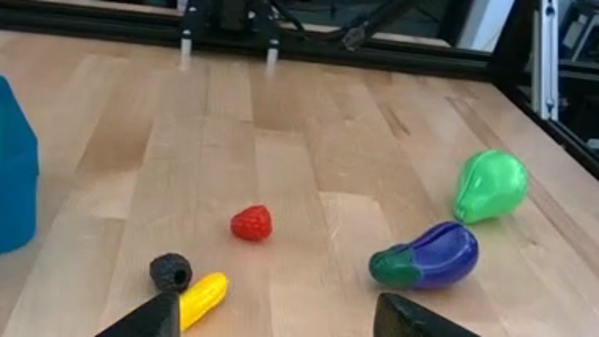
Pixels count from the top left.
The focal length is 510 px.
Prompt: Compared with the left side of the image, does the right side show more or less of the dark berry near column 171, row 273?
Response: less

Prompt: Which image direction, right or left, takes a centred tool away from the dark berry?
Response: right

